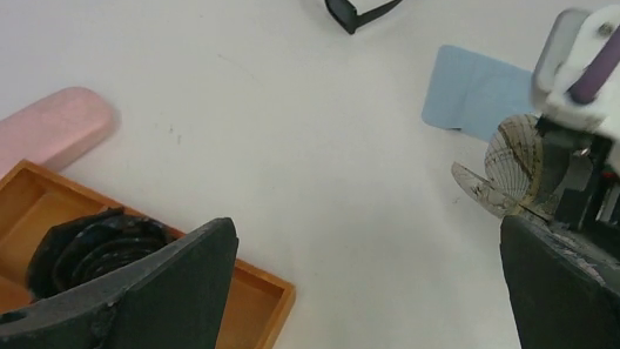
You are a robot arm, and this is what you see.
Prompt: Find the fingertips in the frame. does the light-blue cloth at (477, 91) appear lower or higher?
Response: higher

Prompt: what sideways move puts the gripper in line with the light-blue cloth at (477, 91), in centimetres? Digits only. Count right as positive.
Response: +13.3

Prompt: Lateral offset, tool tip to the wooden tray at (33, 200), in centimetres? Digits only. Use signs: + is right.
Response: -30.3

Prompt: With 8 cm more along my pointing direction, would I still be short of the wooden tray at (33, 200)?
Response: yep

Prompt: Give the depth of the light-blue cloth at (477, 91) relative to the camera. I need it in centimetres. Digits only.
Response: 56.4

